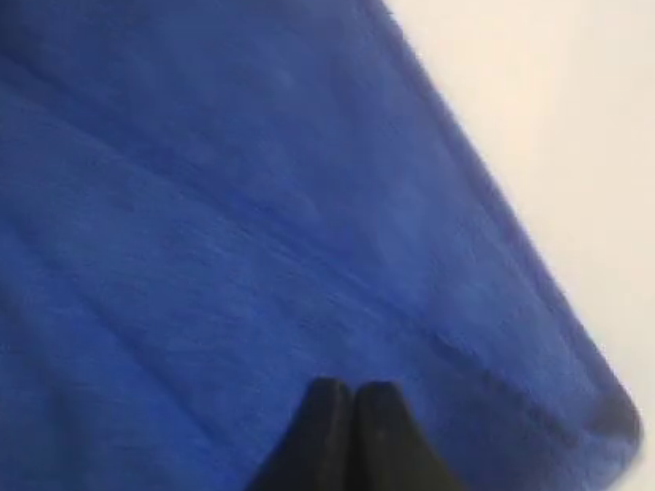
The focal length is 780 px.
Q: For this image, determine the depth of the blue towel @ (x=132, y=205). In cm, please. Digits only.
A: 18.8
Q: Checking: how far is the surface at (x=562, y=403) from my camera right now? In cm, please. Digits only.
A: 20.0
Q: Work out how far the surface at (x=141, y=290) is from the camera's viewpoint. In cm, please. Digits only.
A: 19.1
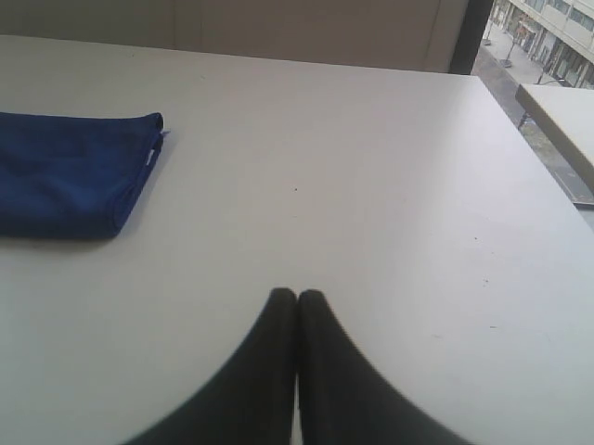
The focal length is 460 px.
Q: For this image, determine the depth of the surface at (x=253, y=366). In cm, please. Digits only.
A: 7.9
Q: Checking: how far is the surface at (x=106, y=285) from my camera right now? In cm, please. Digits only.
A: 32.4
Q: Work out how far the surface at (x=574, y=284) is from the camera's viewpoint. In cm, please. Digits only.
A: 36.0
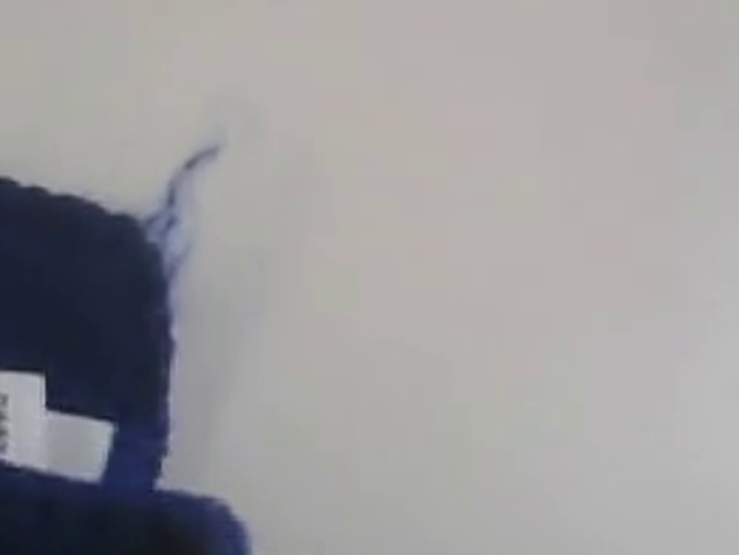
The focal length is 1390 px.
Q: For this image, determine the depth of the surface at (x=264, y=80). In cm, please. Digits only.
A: 17.6
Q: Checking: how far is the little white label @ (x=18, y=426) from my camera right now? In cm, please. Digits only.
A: 14.4
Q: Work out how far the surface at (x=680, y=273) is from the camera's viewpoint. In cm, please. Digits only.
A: 17.6
